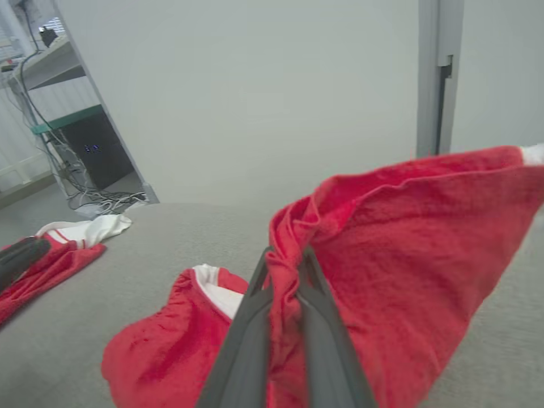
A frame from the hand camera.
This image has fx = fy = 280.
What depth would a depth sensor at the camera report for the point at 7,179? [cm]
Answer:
248.2 cm
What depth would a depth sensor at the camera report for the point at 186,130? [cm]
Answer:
86.7 cm
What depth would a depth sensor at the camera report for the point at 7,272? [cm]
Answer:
21.3 cm
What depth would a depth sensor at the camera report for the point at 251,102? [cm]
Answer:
70.2 cm
